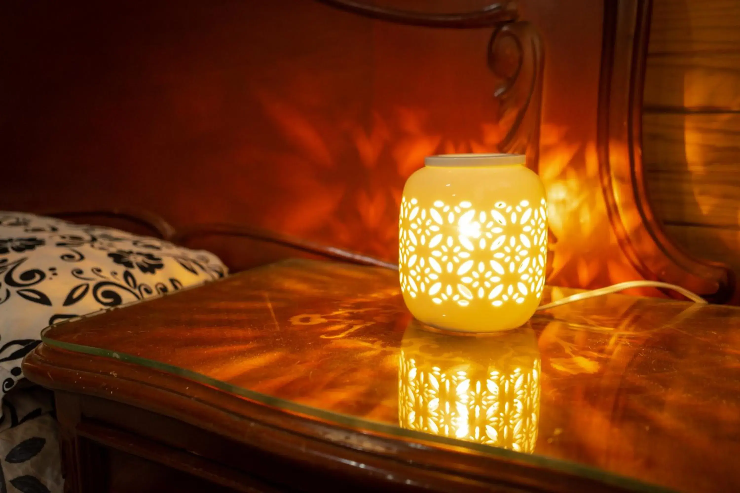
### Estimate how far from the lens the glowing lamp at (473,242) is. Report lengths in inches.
27.2

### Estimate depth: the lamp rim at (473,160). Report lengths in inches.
27.6

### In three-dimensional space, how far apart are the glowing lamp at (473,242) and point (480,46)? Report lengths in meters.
0.325

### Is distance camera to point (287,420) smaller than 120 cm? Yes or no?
yes

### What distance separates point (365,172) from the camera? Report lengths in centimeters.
103.4

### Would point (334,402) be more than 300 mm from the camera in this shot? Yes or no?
yes

